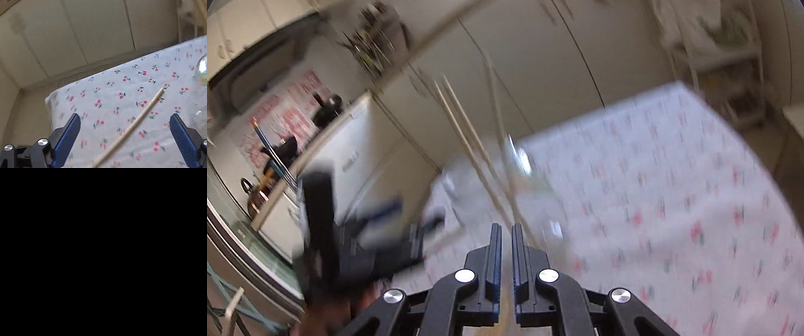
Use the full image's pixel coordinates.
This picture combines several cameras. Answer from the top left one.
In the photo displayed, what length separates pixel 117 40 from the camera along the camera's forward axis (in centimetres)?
90.6

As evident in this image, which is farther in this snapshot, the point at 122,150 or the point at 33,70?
the point at 33,70

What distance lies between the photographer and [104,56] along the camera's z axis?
99.2 cm

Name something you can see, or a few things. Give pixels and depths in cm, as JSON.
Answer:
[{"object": "single wooden chopstick", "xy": [125, 133], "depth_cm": 17.4}]

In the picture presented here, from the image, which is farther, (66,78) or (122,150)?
(66,78)

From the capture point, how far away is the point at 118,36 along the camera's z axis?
881 mm

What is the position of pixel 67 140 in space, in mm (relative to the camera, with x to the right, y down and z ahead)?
(-28, 41, 91)

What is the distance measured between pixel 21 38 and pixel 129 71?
2.995 ft

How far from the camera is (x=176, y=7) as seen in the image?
0.705m

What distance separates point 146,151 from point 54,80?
42.51 inches

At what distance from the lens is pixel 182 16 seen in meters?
0.672

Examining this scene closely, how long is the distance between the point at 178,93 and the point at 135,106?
74mm

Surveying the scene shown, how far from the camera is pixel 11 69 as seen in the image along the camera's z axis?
972mm

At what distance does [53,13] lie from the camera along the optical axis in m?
0.730

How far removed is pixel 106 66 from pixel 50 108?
2.604 feet

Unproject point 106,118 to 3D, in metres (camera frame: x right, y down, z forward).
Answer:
(0.004, 0.052, 0.201)

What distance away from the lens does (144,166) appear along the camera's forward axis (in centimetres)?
13.2

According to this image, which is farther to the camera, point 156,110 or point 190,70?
point 190,70
